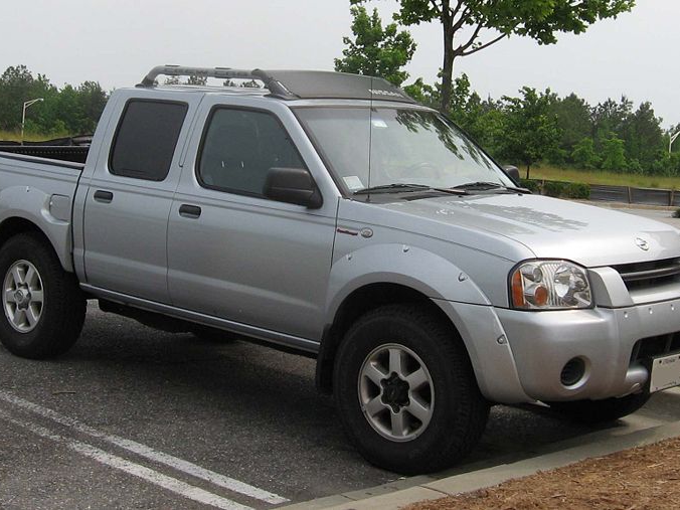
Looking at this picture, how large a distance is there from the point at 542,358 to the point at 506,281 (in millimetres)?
394

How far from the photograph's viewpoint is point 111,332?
934cm

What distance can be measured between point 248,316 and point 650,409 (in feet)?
8.38

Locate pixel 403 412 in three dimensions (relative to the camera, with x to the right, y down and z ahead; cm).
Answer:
(32, 78, 571)

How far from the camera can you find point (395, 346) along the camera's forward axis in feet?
18.8

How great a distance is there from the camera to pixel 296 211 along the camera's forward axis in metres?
6.32

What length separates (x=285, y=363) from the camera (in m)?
8.49

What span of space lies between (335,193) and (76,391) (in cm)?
235

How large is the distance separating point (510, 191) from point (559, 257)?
1.56 metres

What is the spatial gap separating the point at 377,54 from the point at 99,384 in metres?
40.1

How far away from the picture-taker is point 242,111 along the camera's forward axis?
22.5 ft

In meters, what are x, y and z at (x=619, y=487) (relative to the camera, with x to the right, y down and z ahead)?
(1.20, 1.00, 4.96)

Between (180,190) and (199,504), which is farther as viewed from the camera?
(180,190)

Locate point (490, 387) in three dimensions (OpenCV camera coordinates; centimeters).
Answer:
(71, 62, 543)

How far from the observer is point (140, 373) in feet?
26.2

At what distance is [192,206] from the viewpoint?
6.86 m

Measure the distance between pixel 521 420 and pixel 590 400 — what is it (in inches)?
21.0

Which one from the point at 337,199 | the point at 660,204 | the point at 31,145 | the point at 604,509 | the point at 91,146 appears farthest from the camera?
the point at 660,204

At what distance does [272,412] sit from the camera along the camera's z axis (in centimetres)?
708

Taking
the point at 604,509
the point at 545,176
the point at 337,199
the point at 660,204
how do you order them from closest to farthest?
the point at 604,509 < the point at 337,199 < the point at 660,204 < the point at 545,176

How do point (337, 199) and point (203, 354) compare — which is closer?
point (337, 199)

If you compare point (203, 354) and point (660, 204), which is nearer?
point (203, 354)

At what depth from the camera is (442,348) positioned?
554 centimetres
